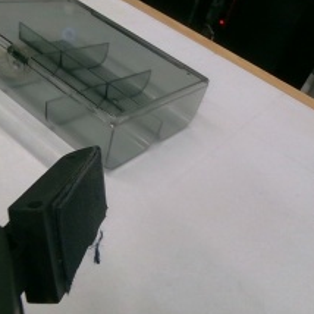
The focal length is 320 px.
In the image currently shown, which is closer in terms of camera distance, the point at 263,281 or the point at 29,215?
the point at 29,215

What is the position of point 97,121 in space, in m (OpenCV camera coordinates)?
(-0.036, -0.022, 0.203)

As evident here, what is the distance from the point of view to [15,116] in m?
0.253

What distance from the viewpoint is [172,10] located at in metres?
1.573

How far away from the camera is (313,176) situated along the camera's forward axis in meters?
0.296

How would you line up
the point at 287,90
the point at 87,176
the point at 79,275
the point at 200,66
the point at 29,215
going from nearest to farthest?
the point at 29,215
the point at 87,176
the point at 79,275
the point at 200,66
the point at 287,90

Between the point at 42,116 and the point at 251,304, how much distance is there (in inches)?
7.65

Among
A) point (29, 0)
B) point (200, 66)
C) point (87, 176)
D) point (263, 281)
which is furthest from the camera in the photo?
point (200, 66)

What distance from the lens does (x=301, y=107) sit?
411mm

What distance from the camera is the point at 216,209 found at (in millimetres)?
231

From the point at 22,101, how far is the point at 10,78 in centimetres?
1.9

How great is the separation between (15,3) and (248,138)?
9.92 inches

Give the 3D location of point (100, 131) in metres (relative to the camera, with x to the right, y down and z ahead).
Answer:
(-0.035, -0.016, 0.207)

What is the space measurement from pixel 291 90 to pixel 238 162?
11.58 inches

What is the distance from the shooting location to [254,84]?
428 millimetres

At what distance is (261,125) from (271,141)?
29mm

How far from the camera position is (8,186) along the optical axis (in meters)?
0.202

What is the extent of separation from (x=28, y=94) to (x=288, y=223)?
219 mm

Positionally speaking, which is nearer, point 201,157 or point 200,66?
point 201,157

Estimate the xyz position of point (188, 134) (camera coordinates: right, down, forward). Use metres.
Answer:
(0.030, -0.021, 0.295)

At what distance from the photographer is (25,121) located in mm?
252

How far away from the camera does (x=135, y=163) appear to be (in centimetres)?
24.7

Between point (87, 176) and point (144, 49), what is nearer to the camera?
point (87, 176)
